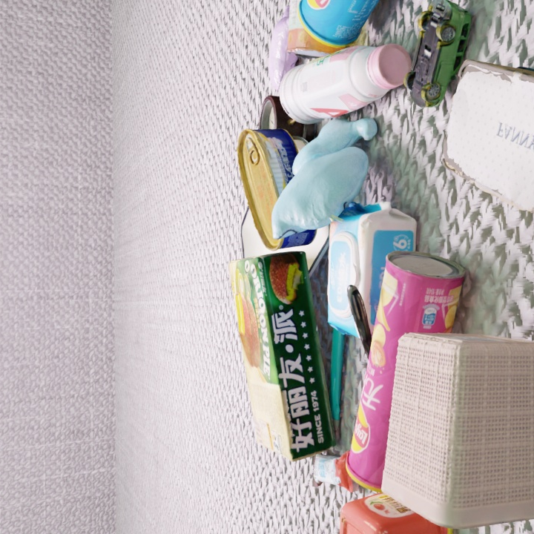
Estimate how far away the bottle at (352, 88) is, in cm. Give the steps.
Edge pixels: (280, 103), (410, 58)
Actual span across the view ≈ 14.6 cm
Span in pixels = sqrt((410 - 280)^2 + (103 - 58)^2) = 138 px
Focal length ≈ 680 px
Depth = focal length * actual span / span in pixels = 680 * 14.6 / 138 = 71.9 cm
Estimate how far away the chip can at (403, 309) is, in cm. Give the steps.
Edge pixels: (426, 254), (379, 491)
Actual span across the view ≈ 21.6 cm
Span in pixels = sqrt((426 - 379)^2 + (491 - 254)^2) = 242 px
Depth = focal length * actual span / span in pixels = 680 * 21.6 / 242 = 60.7 cm
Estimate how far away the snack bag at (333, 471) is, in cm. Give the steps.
Edge pixels: (314, 479), (352, 479)
Actual span across the view ≈ 4.4 cm
Span in pixels = 352 - 314 = 38 px
Depth = focal length * actual span / span in pixels = 680 * 4.4 / 38 = 78.7 cm
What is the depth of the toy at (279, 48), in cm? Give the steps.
Edge pixels: (283, 9), (277, 88)
Actual span across the view ≈ 10.7 cm
Span in pixels = sqrt((283 - 277)^2 + (88 - 9)^2) = 79 px
Depth = focal length * actual span / span in pixels = 680 * 10.7 / 79 = 92.1 cm
